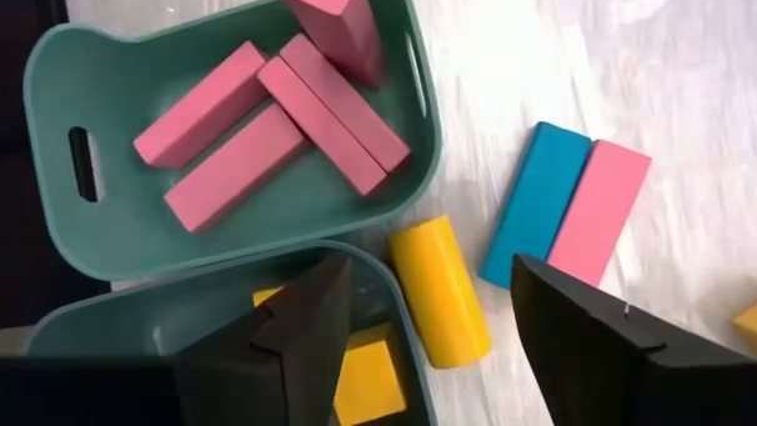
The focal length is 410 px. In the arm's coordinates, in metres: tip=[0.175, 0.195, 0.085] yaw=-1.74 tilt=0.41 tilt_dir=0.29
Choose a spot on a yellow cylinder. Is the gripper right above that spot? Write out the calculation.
Yellow cylinder: pixel (426, 251)
Where the gripper would land: (455, 245)
Error right in the image ≈ -0.012 m
Error up in the image ≈ -0.002 m
Image right, in the arm's axes = (cos(yaw), sin(yaw)) = (cos(-1.74), sin(-1.74)) = (-0.168, -0.986)
Image up, in the arm's axes = (-sin(yaw), cos(yaw)) = (0.986, -0.168)
Move = error right × image right + error up × image up = -0.012 × (-0.168, -0.986) + (-0.002) × (0.986, -0.168) = (0.000, 0.012) m
New position = tip + move = (0.175, 0.195) + (0.000, 0.012) = (0.175, 0.207) m
Length of the move = √(0.000² + 0.012²) = 0.012 m
Lined up (within 0.02 m)? 0.012 < 0.02, so yes
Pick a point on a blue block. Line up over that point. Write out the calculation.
Blue block: pixel (547, 175)
Where the gripper would land: (455, 245)
Error right in the image ≈ 0.039 m
Error up in the image ≈ 0.030 m
Image right, in the arm's axes = (cos(yaw), sin(yaw)) = (cos(-1.74), sin(-1.74)) = (-0.168, -0.986)
Image up, in the arm's axes = (-sin(yaw), cos(yaw)) = (0.986, -0.168)
Move = error right × image right + error up × image up = 0.039 × (-0.168, -0.986) + 0.030 × (0.986, -0.168) = (0.023, -0.043) m
New position = tip + move = (0.175, 0.195) + (0.023, -0.043) = (0.198, 0.152) m
Length of the move = √(0.023² + (-0.043)²) = 0.049 m
Already lined up (within 0.02 m)? 0.049 ≥ 0.02, so no
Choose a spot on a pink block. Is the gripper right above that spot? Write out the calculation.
Pink block: pixel (229, 93)
Where the gripper would land: (455, 245)
Error right in the image ≈ -0.101 m
Error up in the image ≈ 0.068 m
Image right, in the arm's axes = (cos(yaw), sin(yaw)) = (cos(-1.74), sin(-1.74)) = (-0.168, -0.986)
Image up, in the arm's axes = (-sin(yaw), cos(yaw)) = (0.986, -0.168)
Move = error right × image right + error up × image up = -0.101 × (-0.168, -0.986) + 0.068 × (0.986, -0.168) = (0.084, 0.088) m
New position = tip + move = (0.175, 0.195) + (0.084, 0.088) = (0.259, 0.283) m
Length of the move = √(0.084² + 0.088²) = 0.122 m
Lined up (within 0.02 m)? 0.122 ≥ 0.02, so no
